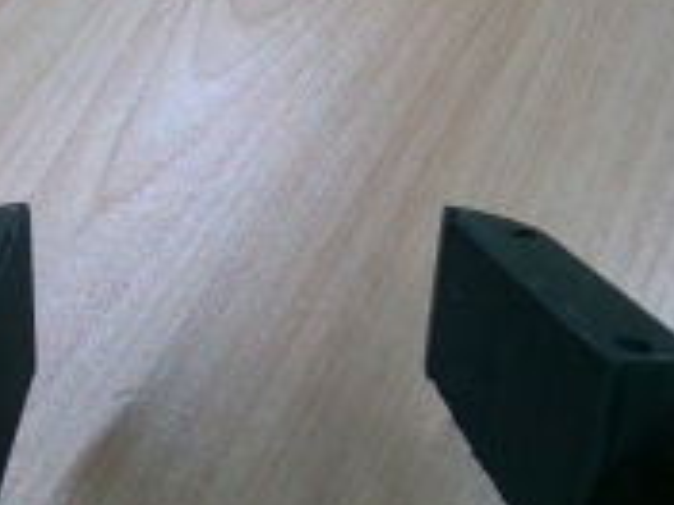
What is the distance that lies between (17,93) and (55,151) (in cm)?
1.6

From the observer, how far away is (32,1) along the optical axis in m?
0.154

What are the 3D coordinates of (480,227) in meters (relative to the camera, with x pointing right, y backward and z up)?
(0.014, -0.093, 0.003)

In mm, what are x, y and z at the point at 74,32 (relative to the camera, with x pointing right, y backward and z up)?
(-50, -152, 42)

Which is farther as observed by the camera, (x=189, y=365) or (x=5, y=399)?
(x=189, y=365)

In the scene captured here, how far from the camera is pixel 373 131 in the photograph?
0.145 meters

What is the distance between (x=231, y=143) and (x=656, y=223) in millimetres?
67

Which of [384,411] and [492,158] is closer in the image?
[384,411]

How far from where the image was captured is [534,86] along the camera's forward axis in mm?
152

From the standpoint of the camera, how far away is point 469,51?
15.5 cm

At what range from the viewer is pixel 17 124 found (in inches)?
5.52

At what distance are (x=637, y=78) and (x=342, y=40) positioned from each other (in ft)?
0.163

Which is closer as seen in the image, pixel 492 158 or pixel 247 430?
pixel 247 430

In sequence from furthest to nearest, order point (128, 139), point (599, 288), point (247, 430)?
point (128, 139) → point (247, 430) → point (599, 288)

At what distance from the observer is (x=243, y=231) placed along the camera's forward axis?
13.4 centimetres

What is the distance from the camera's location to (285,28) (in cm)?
15.5

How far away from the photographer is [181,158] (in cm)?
13.9

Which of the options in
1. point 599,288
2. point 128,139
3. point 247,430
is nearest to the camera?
point 599,288

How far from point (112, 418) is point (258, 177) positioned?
0.047 m

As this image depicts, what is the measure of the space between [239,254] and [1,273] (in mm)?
53

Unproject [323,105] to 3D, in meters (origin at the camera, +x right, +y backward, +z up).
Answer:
(-0.003, -0.147, 0.026)

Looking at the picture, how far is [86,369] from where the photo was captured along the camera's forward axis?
0.393 ft

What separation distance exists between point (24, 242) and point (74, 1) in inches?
3.15
